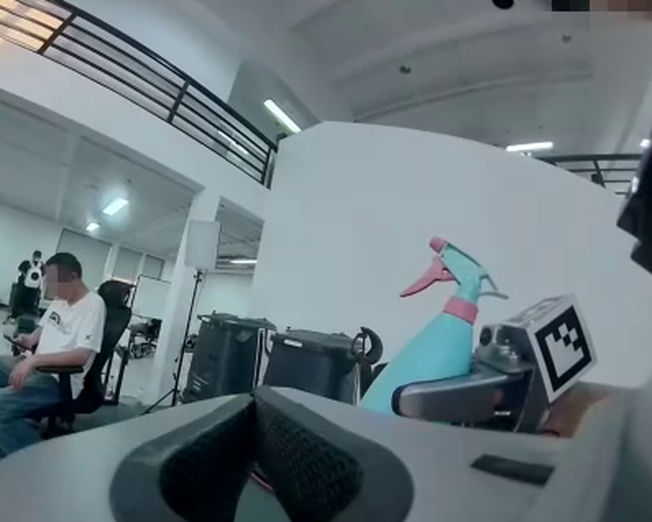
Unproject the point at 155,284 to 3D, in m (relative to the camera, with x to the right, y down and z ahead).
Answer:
(-3.555, 0.497, 4.391)

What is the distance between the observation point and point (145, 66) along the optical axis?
1.792 m

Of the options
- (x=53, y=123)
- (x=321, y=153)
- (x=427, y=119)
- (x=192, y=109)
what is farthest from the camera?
(x=427, y=119)

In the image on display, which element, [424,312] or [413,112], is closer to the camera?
[424,312]

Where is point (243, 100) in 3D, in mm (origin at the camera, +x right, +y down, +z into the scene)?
(-1411, -3142, 4184)

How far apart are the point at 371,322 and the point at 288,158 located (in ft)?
7.934

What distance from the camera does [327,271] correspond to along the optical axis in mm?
2536

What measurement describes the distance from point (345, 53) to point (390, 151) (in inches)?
114.90

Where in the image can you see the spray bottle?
[432, 342]

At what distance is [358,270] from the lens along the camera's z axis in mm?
2401

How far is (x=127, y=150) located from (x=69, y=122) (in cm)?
57.3

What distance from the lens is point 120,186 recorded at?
2663mm

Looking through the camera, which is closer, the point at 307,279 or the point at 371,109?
the point at 307,279

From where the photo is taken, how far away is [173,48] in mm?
2119

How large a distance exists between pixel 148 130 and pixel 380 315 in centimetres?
272.6

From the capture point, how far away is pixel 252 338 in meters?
1.854

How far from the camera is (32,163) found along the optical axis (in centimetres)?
175.3

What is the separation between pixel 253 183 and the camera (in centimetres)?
302.9
